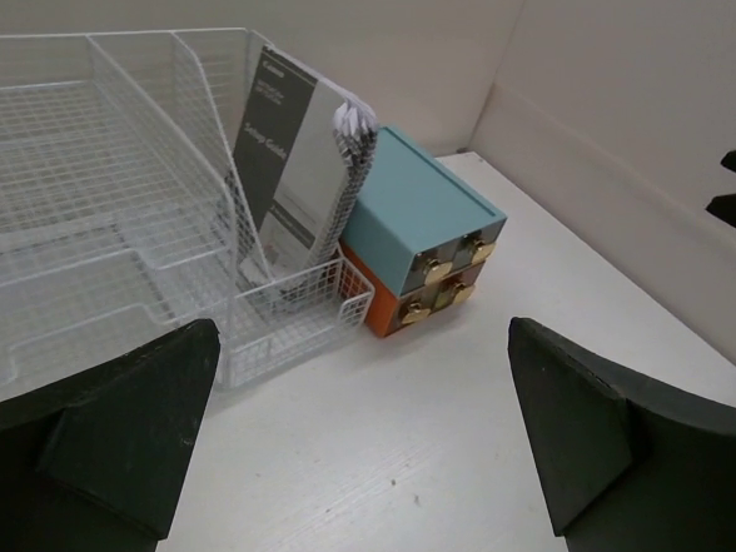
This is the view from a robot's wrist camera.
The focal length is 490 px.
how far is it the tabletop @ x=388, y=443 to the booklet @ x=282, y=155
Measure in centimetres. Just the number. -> 34.0
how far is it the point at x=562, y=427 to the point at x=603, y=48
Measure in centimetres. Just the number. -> 84.1
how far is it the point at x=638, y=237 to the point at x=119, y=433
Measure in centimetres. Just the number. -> 87.0
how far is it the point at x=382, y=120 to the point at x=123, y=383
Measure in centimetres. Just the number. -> 82.5
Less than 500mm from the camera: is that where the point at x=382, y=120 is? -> no
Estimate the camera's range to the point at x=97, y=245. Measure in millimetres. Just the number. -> 618
